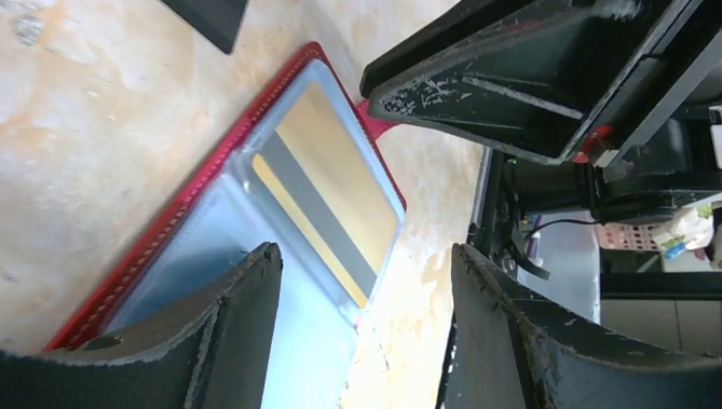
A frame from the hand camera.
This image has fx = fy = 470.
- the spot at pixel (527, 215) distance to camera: 413 mm.
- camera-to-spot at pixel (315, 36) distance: 211 mm.
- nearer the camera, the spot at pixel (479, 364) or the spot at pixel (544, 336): The spot at pixel (544, 336).
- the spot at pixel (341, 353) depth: 189 mm.
